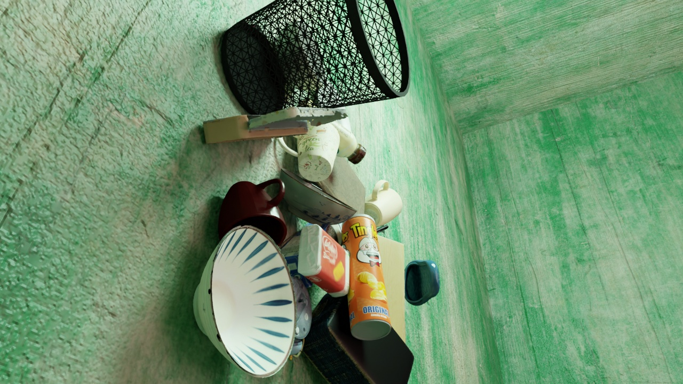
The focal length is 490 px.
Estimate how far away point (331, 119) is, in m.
0.930
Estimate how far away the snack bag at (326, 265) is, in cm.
75.2
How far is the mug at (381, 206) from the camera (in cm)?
116.6
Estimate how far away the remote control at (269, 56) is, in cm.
91.0
